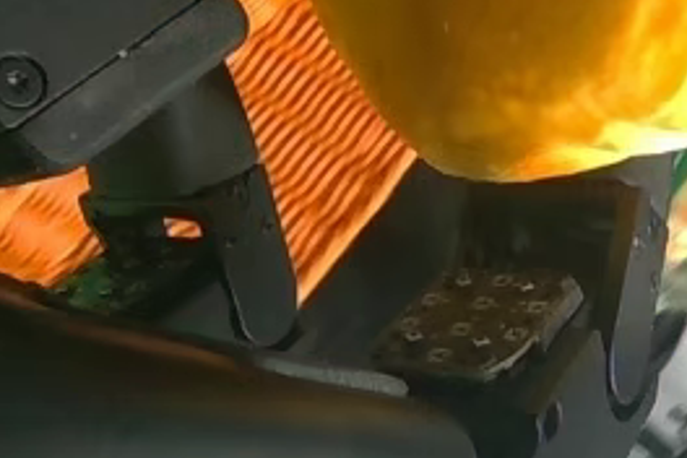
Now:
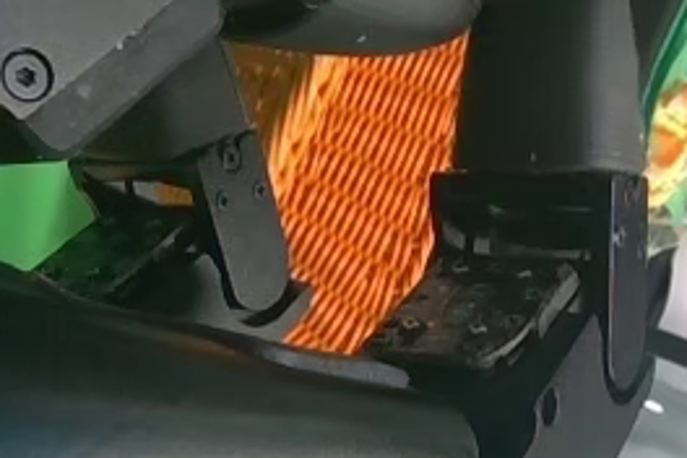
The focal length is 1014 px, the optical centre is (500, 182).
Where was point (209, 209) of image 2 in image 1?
moved
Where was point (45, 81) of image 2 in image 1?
on the gripper
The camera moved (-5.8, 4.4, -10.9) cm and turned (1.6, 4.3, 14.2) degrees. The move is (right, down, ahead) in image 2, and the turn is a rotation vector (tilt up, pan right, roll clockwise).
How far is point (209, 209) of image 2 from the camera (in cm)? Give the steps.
Same point in image 1: it moved, so can't triangulate
Depth by eye ~ 17.1 cm
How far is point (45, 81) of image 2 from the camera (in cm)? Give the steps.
Same point in image 1: it moves with the camera, so can't triangulate
Depth by eye ~ 10.1 cm
